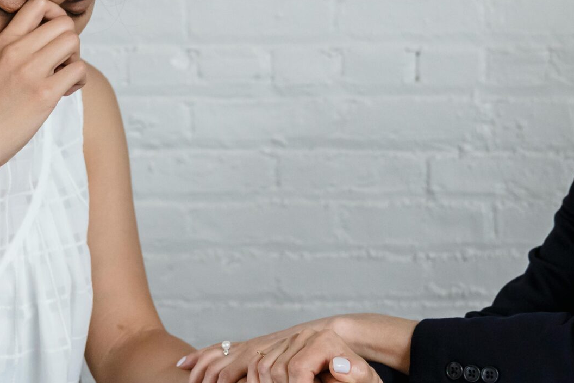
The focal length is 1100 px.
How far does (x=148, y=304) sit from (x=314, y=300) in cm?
64

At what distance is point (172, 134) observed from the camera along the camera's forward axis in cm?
210

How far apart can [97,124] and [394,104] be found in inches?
27.7

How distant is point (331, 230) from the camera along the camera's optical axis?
2.11 metres

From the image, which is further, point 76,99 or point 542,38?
point 542,38

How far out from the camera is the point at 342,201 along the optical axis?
6.90 ft

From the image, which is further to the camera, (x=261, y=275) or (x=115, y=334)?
(x=261, y=275)

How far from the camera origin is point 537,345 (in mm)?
1120

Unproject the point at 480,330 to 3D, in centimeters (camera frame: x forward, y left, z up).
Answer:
(115, -20, -14)

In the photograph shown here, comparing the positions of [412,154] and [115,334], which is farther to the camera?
[412,154]

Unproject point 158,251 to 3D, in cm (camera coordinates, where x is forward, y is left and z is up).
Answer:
(214, 25, -11)

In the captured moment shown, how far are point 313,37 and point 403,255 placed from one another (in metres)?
0.45

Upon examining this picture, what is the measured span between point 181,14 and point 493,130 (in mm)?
625

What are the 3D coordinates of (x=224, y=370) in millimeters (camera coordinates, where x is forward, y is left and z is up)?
(1248, 70, -198)

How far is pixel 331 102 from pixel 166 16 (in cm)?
35

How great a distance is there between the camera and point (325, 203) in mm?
2107

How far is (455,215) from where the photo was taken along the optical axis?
2.10m

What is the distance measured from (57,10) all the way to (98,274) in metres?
0.42

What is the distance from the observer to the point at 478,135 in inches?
81.4

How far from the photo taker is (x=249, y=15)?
2061 millimetres

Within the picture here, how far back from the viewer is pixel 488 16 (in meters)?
2.03
